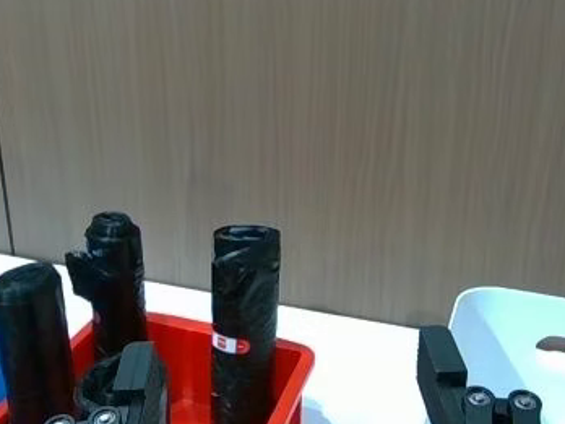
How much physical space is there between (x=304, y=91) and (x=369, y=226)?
14.0cm

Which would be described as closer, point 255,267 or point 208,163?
point 255,267

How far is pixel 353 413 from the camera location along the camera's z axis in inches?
20.54

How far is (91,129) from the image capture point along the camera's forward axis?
0.66 metres

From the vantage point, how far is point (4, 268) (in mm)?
723

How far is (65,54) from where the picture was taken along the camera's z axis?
24.85 inches

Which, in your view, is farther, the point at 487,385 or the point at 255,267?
the point at 487,385

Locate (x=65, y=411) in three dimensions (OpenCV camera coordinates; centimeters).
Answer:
(-13.2, 12.1, 39.6)

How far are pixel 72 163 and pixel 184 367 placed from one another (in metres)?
0.28

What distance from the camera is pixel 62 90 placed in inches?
25.49

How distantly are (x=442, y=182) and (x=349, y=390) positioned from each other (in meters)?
0.20

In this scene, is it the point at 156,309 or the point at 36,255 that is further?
the point at 36,255

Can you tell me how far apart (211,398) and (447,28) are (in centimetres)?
34.1

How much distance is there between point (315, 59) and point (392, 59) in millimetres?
67

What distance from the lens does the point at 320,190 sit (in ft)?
1.99

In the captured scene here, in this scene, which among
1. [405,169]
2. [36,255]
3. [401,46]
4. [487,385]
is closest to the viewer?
[487,385]

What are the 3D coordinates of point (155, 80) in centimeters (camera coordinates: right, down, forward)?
(-12.4, -12.8, 61.3)

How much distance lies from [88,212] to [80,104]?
12.0 cm

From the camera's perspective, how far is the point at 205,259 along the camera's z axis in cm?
67.5

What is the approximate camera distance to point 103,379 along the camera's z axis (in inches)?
9.53

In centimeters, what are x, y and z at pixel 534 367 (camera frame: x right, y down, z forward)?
(18.3, 11.2, 47.6)

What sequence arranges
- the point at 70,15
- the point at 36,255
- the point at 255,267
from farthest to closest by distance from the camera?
the point at 36,255 → the point at 70,15 → the point at 255,267

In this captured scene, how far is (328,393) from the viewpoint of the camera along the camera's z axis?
21.44 inches
